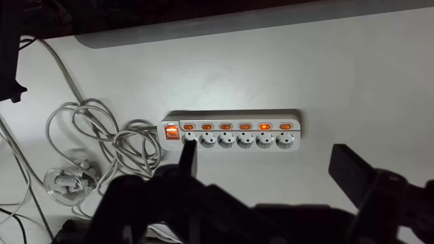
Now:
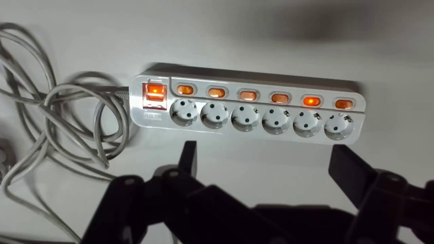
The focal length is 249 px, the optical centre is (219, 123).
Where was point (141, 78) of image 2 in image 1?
[163, 123]
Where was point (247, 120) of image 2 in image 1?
[229, 140]
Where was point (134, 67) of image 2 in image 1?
[160, 114]
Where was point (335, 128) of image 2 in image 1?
[286, 140]
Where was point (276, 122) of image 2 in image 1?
[247, 140]
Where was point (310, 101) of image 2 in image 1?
[264, 126]
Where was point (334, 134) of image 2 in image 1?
[285, 144]
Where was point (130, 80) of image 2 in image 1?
[157, 123]
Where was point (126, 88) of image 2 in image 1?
[156, 127]
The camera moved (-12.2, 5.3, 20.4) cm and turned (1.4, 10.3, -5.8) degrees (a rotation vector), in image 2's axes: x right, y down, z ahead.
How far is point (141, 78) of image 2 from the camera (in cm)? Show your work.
In image 1: (163, 123)
Lens distortion: small
Corrected for the turn = (163, 123) rotated by (-1.4, -10.3, 5.8) degrees = (114, 121)
Shift in y = 121 - 78 = 43 px
Pixels from centre = 121 - 123 = -2 px
Depth = (focal length * move down - pixels from centre * move ahead) / shift = (249 * 5.3 - (-2) * 20.4) / 43 = (1319.7 - (-40.8)) / 43 = 1360.5 / 43 = 31.6 cm
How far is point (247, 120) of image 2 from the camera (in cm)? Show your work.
In image 1: (229, 140)
Lens distortion: small
Corrected for the turn = (229, 140) rotated by (-1.4, -10.3, 5.8) degrees = (182, 145)
Shift in x = 182 - 247 = -65 px
Pixels from centre = 182 - 219 = -37 px
Depth = (focal length * move right - pixels from centre * move ahead) / shift = (249 * (-12.2) - (-37) * 20.4) / (-65) = (-3037.8 - (-754.8)) / (-65) = -2283 / (-65) = 35.1 cm
